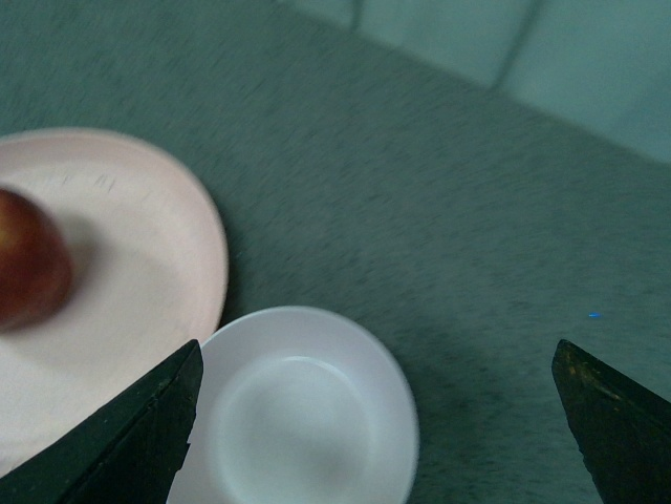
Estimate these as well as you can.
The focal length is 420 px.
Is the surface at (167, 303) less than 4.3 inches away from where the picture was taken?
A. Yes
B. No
B.

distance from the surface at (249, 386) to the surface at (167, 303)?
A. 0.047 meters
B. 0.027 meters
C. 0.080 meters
C.

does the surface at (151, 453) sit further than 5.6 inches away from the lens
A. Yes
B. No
B.

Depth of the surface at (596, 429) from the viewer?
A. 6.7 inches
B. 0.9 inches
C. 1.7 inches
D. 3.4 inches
D.

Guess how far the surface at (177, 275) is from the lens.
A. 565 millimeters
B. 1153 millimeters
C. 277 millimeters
C.

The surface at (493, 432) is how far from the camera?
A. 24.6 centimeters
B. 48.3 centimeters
A.

